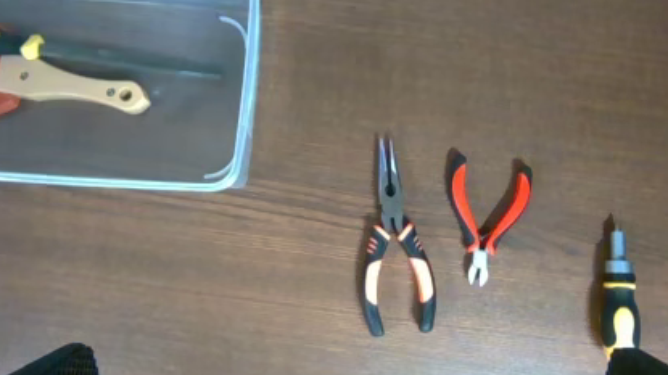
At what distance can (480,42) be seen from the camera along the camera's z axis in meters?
0.474

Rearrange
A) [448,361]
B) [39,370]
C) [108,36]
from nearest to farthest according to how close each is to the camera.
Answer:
1. [39,370]
2. [448,361]
3. [108,36]

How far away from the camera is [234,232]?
45.3cm

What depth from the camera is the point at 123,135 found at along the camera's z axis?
0.462 m

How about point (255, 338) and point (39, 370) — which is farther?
point (255, 338)

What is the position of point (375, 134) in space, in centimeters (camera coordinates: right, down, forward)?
(3.8, -4.7, 46.4)

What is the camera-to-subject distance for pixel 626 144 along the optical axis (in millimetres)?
463

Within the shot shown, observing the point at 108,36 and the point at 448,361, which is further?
the point at 108,36

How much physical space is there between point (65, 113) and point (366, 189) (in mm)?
273

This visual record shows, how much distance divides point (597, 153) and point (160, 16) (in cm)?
41.3

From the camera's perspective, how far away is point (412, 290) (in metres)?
0.448

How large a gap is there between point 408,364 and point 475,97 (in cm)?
24.2

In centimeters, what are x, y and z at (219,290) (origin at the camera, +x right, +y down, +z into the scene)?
(-9.7, 8.7, 44.8)

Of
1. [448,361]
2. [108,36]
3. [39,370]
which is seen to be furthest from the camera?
[108,36]

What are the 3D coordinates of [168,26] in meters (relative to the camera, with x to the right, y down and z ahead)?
(-0.148, -0.145, 0.471)

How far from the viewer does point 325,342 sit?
1.455 feet

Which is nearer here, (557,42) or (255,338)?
(255,338)

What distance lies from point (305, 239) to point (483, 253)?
154mm

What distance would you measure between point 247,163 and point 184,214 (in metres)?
0.070

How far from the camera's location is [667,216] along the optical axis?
0.456 meters

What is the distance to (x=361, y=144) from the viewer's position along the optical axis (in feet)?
1.518

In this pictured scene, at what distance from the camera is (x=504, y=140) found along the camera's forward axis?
46.3 cm

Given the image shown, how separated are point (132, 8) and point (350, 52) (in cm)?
20.0
